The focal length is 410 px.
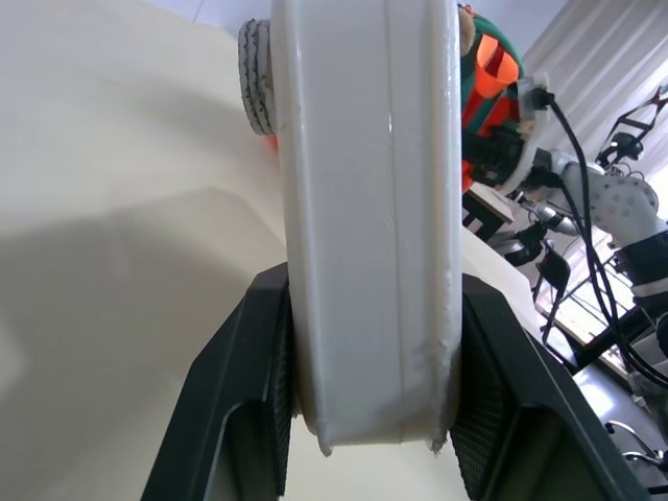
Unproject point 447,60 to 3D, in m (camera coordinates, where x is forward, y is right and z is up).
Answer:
(0.063, 0.017, 0.030)

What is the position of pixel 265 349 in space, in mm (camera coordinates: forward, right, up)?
(61, -10, -14)

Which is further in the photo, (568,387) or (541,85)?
(541,85)

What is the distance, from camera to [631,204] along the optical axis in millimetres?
399

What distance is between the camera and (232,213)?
0.855 feet

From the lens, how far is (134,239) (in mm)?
190

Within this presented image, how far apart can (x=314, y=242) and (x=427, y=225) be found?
1.8 cm

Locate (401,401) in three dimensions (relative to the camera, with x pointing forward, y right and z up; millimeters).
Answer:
(68, 11, -25)

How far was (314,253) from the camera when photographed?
6.5 cm

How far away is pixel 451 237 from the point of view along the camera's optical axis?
0.064 meters

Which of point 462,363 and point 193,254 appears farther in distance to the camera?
point 193,254

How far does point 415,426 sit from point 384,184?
40 millimetres

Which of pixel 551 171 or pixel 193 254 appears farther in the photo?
pixel 551 171

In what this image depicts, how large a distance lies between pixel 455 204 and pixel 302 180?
0.079 feet

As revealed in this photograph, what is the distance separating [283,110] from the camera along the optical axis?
0.065 metres

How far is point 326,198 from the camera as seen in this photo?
64 millimetres

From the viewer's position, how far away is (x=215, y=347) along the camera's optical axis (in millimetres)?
64

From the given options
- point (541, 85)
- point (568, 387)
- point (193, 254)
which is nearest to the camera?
point (568, 387)

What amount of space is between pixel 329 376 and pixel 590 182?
43.7 cm

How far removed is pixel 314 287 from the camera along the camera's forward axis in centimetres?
6.5

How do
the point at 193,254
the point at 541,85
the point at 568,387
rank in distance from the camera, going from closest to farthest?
the point at 568,387, the point at 193,254, the point at 541,85

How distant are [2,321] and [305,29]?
131 mm

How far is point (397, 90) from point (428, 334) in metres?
0.038
